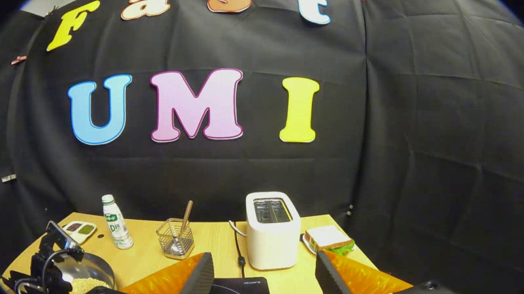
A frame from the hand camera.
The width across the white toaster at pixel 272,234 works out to 0.121 m.
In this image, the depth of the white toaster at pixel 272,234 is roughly 0.450 m.
